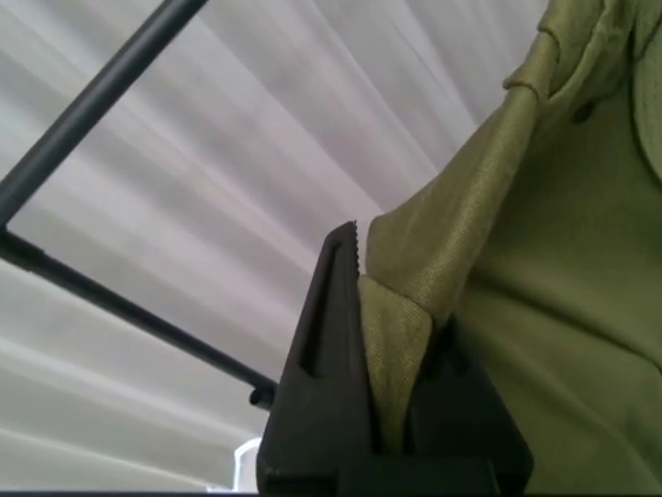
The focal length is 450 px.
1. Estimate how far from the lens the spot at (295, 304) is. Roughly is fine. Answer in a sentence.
Relative to the camera, the spot at (295, 304) sits at a depth of 1.4m.
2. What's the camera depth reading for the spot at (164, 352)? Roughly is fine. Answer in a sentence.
The spot at (164, 352) appears at a camera distance of 1.2m.
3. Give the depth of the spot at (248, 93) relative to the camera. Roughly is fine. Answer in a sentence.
Looking through the camera, the spot at (248, 93) is about 1.0m away.
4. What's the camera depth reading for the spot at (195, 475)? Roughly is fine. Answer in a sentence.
The spot at (195, 475) appears at a camera distance of 1.5m.
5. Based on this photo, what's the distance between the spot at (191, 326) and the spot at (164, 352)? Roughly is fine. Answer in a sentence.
The vector from the spot at (191, 326) to the spot at (164, 352) has a length of 0.1m.
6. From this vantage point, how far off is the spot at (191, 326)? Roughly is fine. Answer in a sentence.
Along the camera's viewing axis, the spot at (191, 326) is 1.2m out.
